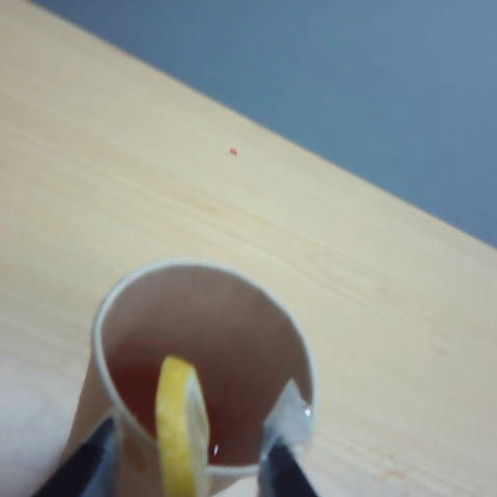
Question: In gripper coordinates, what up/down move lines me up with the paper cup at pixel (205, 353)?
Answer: The gripper should go 51 mm down.

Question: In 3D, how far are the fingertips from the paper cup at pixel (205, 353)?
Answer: The gap is 97 mm.

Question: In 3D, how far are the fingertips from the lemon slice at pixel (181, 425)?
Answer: The gap is 3 mm.

